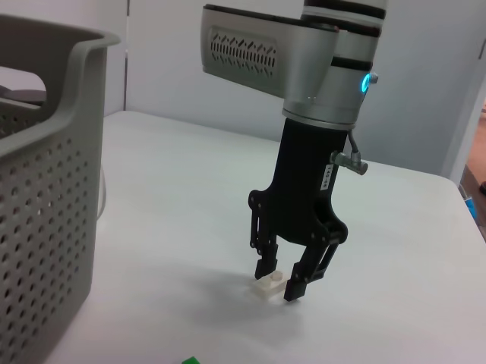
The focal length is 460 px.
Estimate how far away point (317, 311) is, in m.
0.383
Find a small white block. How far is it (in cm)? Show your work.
Location: (270, 284)
Edge pixels: (264, 277), (274, 294)
Size in the image = √((274 - 264)² + (294 - 277)²) = 20 px
True size ≈ 1.7 cm
Depth = focal length × true size / size in the image = 460 × 1.7 / 20 = 39.1 cm
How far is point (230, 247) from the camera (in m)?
0.457
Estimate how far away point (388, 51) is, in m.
0.780
